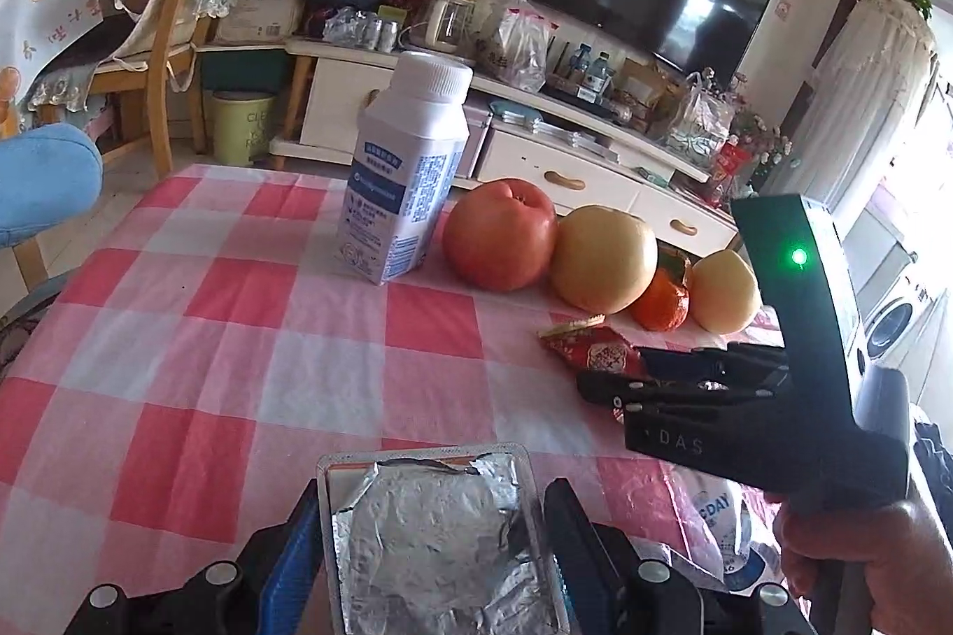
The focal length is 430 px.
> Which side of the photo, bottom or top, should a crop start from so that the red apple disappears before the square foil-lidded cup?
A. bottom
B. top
B.
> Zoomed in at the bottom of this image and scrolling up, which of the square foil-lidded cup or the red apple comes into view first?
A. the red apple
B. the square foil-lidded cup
B.
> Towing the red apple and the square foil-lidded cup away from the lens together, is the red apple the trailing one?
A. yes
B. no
B.
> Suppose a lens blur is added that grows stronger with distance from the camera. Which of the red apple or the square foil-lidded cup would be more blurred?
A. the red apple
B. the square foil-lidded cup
A.
